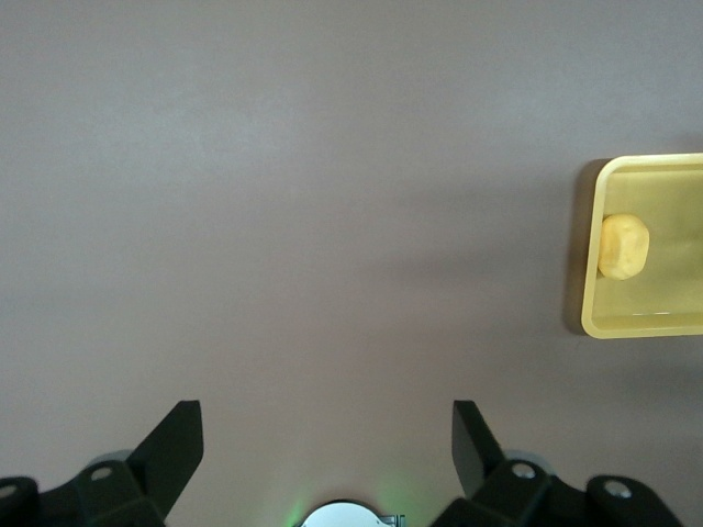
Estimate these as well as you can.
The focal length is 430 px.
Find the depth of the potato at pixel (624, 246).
about 22.5 inches

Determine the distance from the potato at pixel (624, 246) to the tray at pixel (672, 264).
about 4.5 inches

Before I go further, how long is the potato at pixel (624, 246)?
about 3.6 inches

